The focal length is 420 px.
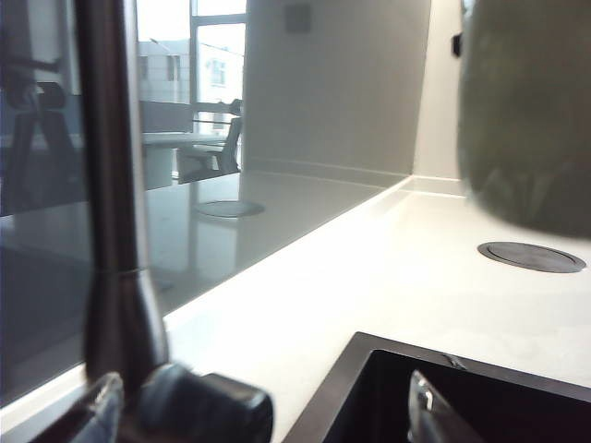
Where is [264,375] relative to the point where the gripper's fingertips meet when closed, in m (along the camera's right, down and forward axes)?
(-0.023, 0.090, 0.257)

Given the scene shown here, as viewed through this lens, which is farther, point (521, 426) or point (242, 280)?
point (242, 280)

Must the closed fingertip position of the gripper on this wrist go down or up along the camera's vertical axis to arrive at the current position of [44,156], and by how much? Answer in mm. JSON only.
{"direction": "up", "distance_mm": 76}

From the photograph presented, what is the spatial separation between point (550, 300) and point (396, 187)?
0.602 m

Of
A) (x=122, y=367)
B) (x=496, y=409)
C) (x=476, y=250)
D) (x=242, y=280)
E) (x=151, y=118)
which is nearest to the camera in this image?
(x=122, y=367)

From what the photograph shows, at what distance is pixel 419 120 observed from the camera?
126.1 cm

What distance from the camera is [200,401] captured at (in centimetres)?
14.3

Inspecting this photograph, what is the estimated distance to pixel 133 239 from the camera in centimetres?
19.4

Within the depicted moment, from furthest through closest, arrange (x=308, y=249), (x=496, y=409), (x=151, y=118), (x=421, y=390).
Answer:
1. (x=308, y=249)
2. (x=496, y=409)
3. (x=151, y=118)
4. (x=421, y=390)

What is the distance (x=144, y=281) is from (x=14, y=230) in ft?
0.304

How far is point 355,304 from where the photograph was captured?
1.636 feet

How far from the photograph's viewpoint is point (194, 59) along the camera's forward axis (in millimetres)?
358

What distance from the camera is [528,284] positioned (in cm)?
58.5

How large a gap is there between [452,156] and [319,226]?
29.45 inches

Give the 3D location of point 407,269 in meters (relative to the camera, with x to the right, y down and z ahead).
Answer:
(0.156, 0.069, 0.626)

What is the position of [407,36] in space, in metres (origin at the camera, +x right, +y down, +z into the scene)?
(0.250, -0.447, 1.010)

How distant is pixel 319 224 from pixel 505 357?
1.103ft

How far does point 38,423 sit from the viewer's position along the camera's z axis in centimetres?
23.7

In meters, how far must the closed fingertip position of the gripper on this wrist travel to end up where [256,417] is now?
0.102

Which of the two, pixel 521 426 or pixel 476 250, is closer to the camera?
pixel 521 426

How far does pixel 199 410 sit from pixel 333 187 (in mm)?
577

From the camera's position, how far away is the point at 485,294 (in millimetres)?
544

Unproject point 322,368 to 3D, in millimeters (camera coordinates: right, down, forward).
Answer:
(17, 127, 365)

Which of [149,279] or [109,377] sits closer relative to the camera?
[109,377]

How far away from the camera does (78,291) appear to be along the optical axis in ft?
0.916

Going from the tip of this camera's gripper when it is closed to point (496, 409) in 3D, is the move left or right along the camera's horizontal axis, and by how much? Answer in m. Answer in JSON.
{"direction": "right", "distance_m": 0.176}

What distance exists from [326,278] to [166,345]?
1.229ft
